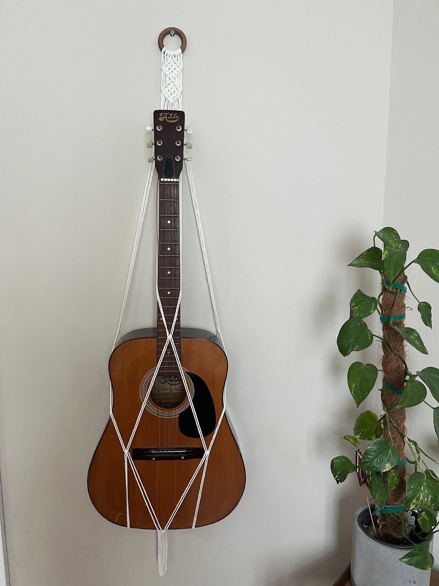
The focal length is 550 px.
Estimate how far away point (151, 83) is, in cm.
135.1
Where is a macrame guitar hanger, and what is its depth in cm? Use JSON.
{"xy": [167, 101], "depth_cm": 134.8}
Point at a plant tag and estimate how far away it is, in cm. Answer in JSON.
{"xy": [359, 470], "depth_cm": 125.1}
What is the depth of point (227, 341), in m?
1.44
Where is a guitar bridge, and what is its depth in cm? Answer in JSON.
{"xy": [167, 453], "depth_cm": 134.5}
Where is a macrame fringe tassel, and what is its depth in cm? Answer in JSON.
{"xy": [162, 551], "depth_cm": 147.2}
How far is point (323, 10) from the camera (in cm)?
136.1
